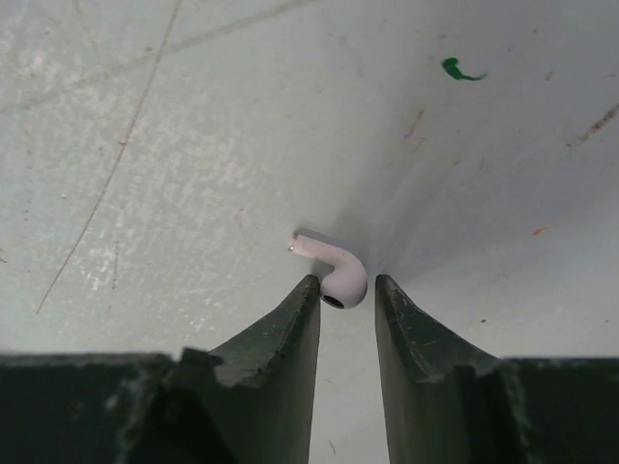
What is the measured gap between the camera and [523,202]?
0.129 metres

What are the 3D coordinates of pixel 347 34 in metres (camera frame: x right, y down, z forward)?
(0.010, -0.050, 0.105)

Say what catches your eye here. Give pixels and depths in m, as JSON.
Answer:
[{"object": "loose bud", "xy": [336, 271], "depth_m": 0.146}]

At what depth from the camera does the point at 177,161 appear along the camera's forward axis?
127 millimetres

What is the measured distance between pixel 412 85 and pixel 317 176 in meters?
0.038

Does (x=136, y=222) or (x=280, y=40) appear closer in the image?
(x=280, y=40)

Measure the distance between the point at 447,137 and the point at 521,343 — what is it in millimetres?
100

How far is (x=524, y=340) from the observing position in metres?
0.164

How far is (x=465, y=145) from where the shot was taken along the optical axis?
11.9 cm

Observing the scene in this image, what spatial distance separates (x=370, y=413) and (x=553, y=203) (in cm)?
12.7

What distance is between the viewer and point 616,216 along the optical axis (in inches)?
5.09

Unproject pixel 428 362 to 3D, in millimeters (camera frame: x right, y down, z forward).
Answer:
(21, 23, 72)

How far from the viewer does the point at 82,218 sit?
140 mm

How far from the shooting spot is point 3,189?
136 millimetres

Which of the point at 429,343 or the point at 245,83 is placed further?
the point at 245,83

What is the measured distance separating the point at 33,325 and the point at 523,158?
187 mm

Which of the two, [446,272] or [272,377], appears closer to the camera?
[272,377]

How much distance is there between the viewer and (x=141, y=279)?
6.06 inches
